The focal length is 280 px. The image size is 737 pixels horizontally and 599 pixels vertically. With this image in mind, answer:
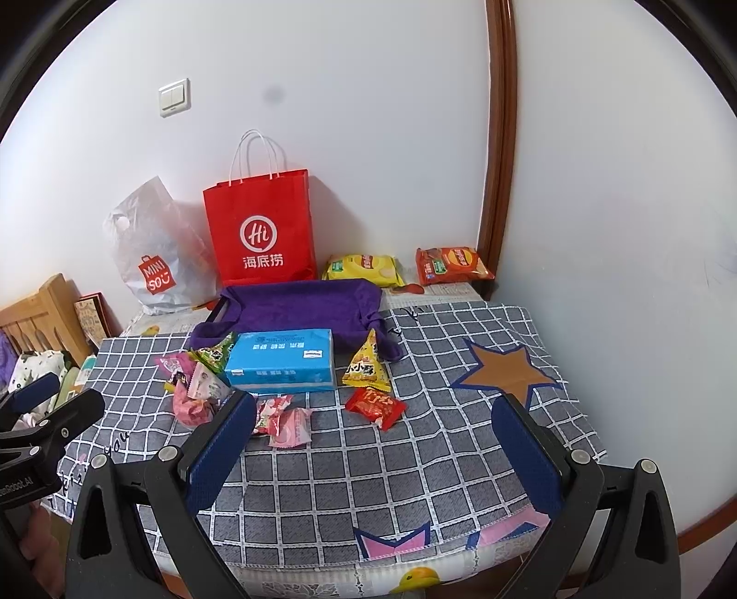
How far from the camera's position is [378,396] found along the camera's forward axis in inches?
14.47

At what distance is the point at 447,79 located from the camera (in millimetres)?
491

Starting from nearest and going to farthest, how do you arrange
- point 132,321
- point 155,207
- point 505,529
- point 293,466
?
point 505,529
point 293,466
point 155,207
point 132,321

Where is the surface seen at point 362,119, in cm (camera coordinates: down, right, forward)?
(-44.1, -2.7, 53.8)

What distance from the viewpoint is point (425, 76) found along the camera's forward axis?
0.483 m

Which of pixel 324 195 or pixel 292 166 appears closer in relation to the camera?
pixel 292 166

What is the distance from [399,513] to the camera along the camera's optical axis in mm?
250

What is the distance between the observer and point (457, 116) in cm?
55.3

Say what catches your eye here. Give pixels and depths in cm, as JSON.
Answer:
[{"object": "red packet", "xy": [375, 405], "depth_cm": 35.5}]

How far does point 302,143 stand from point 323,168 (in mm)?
81

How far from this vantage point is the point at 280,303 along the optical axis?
1.968ft

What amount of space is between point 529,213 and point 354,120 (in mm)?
456

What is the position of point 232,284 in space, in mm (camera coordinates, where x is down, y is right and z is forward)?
(-70, -335, 612)

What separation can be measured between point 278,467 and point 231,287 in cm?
45.1

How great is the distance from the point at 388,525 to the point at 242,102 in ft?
2.615

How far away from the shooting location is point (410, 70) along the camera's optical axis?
0.472m

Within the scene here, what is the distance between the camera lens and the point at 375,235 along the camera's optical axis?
716 mm

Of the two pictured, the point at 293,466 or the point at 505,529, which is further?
the point at 293,466
